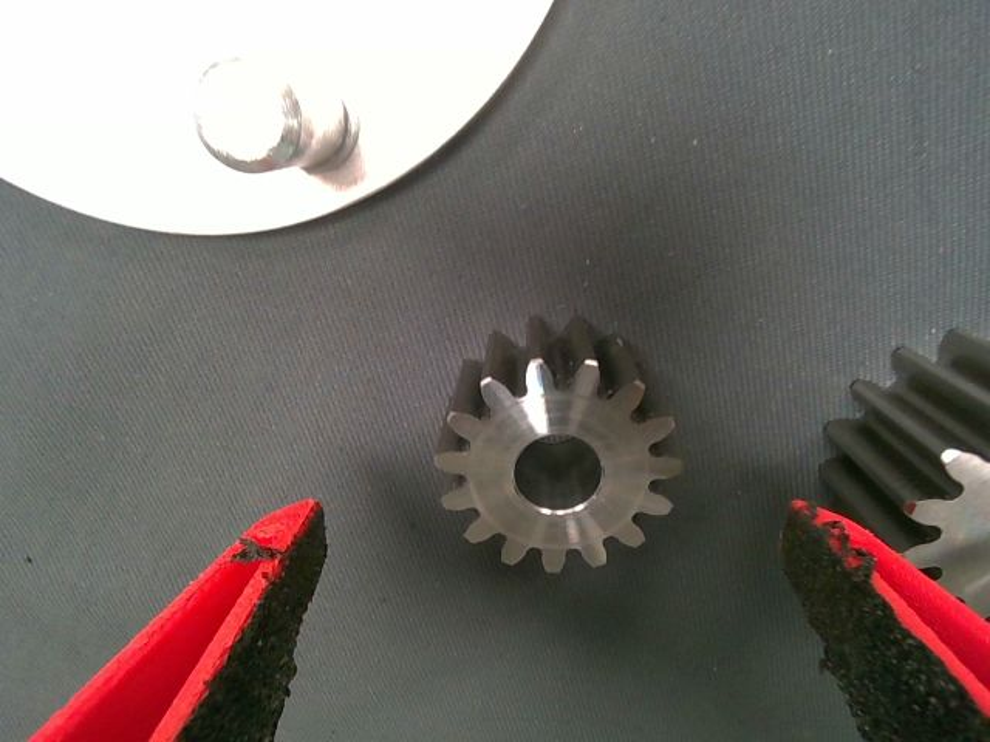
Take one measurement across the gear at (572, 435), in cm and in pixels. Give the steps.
Real span ≈ 4.1 cm
Edges: (451, 509), (644, 392)
Span in pixels = √((644 − 451)² + (509 − 392)²) = 226 px
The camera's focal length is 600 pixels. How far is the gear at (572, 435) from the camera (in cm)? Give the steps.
Depth = focal length × real span / span in pixels = 600 × 4.1 / 226 = 10.9 cm
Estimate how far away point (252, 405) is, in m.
0.126
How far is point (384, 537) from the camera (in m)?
0.138
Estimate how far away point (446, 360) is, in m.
0.123
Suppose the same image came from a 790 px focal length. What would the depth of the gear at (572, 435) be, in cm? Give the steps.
Depth = focal length × real span / span in pixels = 790 × 4.1 / 226 = 14.3 cm
